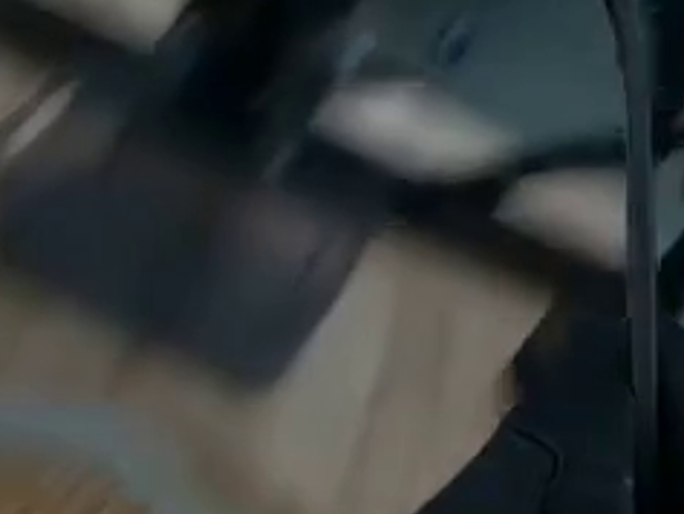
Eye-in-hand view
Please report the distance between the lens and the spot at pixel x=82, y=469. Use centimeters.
Roughly 41.3 cm from the viewpoint.
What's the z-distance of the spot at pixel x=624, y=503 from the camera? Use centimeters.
Estimated at 6.6 cm.
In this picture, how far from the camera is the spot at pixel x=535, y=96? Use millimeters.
2818 mm.
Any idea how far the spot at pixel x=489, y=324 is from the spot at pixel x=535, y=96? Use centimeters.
Close to 226.5 cm.
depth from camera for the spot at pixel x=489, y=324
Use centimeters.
Close to 67.3 cm.
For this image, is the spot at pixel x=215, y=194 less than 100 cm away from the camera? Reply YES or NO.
YES
